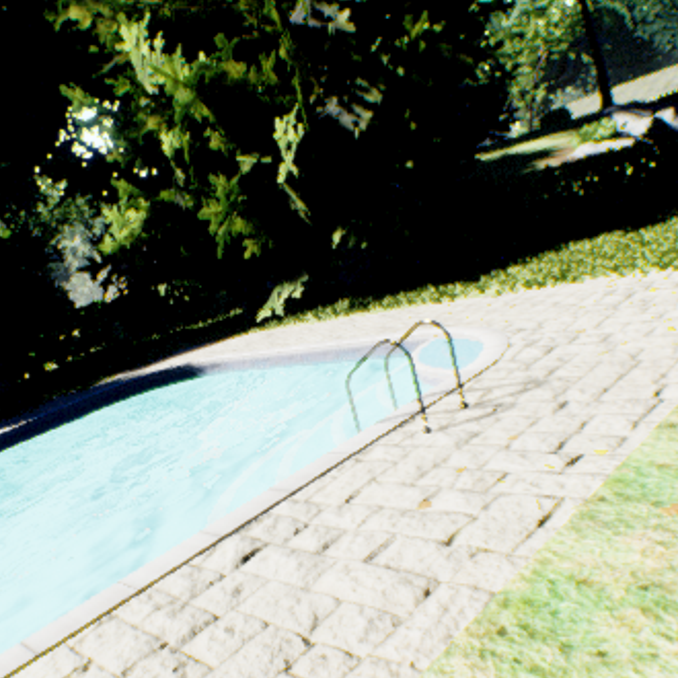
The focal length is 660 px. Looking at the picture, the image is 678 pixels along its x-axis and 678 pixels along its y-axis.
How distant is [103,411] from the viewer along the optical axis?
49.1 ft

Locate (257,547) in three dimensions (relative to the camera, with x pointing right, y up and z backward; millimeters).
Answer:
(-625, -1605, -4807)

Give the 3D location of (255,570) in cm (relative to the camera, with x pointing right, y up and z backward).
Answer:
(-59, -165, -445)

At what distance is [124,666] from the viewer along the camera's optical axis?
358cm

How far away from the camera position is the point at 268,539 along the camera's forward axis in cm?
491

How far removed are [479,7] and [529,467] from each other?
14522 millimetres

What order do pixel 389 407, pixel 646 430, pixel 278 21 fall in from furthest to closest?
pixel 278 21
pixel 389 407
pixel 646 430

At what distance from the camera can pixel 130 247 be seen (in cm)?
1922

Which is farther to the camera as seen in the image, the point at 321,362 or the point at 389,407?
the point at 321,362

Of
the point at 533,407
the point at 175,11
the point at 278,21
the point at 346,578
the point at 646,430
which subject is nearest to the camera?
the point at 346,578

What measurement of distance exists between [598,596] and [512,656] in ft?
2.03

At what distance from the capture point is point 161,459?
50.8 ft

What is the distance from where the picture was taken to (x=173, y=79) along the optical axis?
15.7 meters

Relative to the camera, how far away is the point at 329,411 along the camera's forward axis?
13410mm

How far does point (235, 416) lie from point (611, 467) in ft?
37.8

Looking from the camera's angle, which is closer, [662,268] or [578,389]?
[578,389]

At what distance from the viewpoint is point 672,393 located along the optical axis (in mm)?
5979

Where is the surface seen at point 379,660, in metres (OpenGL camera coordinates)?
(0.20, -1.64, -3.20)

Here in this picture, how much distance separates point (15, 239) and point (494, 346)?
19.0 metres

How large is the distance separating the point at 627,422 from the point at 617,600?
8.17 feet

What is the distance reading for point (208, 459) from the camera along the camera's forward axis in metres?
14.4

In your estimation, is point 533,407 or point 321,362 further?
point 321,362

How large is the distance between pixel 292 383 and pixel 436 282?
5.52 metres
